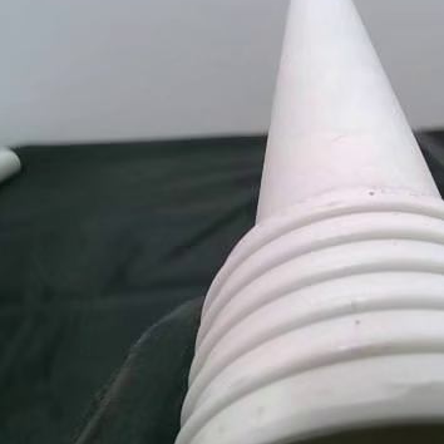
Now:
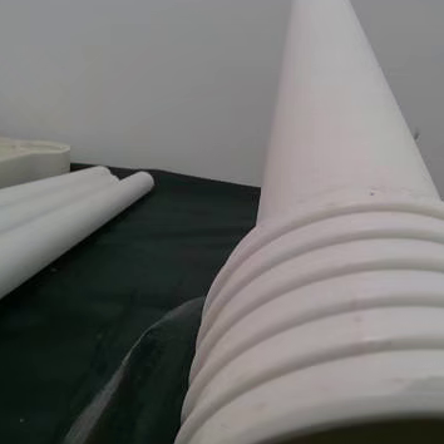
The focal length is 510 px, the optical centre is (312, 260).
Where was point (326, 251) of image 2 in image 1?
moved
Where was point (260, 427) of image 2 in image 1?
moved
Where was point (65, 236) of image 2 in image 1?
out of view
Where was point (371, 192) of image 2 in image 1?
moved
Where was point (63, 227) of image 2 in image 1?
out of view
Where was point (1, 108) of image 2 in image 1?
out of view
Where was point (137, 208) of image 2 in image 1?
out of view
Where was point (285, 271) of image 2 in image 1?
moved
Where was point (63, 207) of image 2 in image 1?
out of view
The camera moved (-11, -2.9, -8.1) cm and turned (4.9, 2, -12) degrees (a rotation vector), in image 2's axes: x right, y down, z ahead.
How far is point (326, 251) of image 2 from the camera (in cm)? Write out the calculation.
Match in image 1: it moved, so can't triangulate
Depth ≈ 5.9 cm
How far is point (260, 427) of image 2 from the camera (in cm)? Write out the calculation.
Match in image 1: it moved, so can't triangulate
Depth ≈ 5.2 cm
